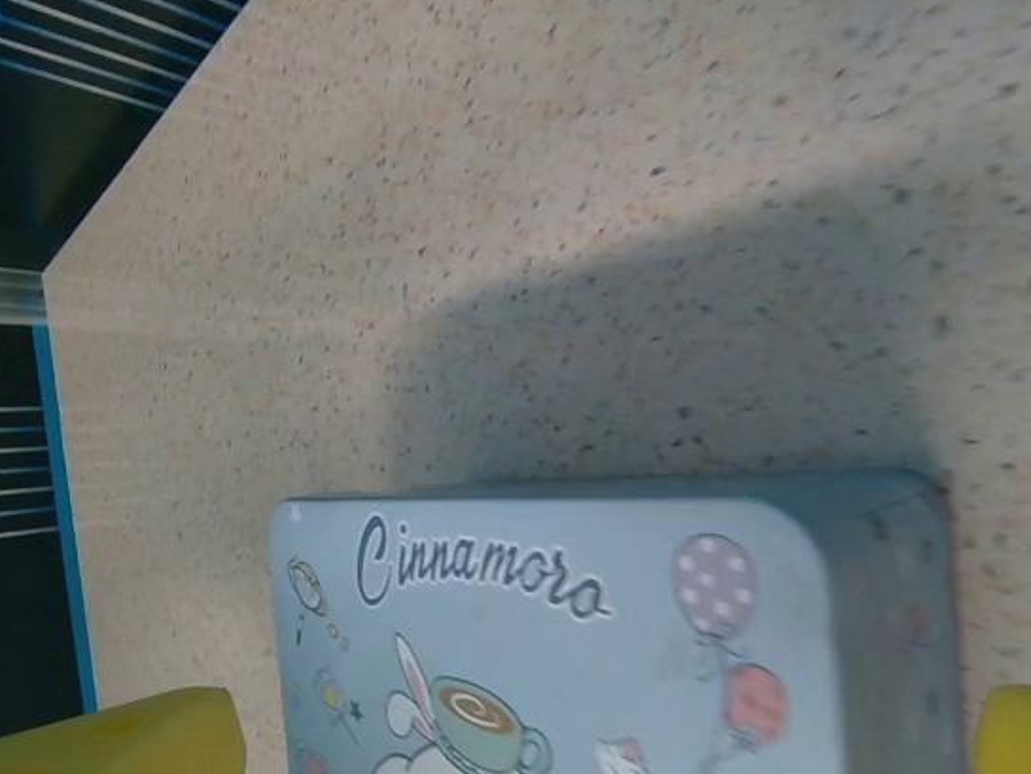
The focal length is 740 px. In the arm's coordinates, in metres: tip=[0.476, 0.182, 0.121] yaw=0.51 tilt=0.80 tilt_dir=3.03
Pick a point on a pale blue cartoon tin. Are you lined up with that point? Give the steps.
Pale blue cartoon tin: pixel (644, 686)
Spot straight below the gripper: (741, 658)
Error right in the picture ≈ -0.020 m
Error up in the picture ≈ -0.008 m
Picture right, in the arm's axes = (cos(yaw), sin(yaw)) = (cos(0.51), sin(0.51)) = (0.873, 0.488)
Picture up, in the arm's axes = (-sin(yaw), cos(yaw)) = (-0.488, 0.873)
Move = error right × picture right + error up × picture up = -0.020 × (0.873, 0.488) + (-0.008) × (-0.488, 0.873) = (-0.014, -0.017) m
Goal = tip + move = (0.476, 0.182) + (-0.014, -0.017) = (0.462, 0.165) m
Length of the move = √((-0.014)² + (-0.017)²) = 0.022 m
Lined up (within 0.02 m)? 0.022 ≥ 0.02, so no
